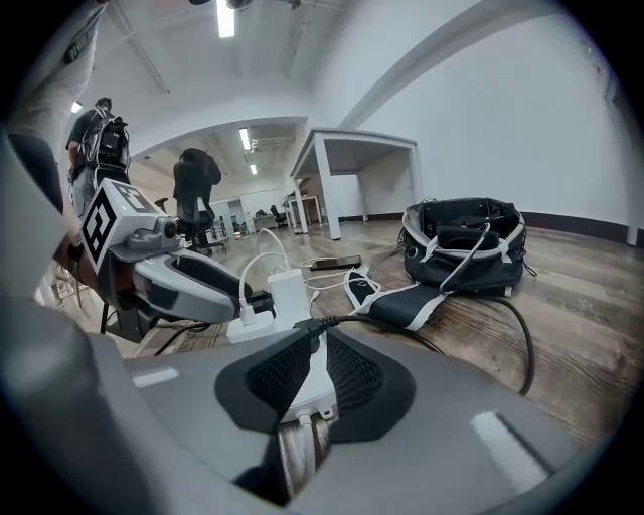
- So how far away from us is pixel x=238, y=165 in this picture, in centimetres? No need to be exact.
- about 505 centimetres
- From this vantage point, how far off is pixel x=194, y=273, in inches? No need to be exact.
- about 6 inches
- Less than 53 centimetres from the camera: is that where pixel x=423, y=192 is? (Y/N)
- N
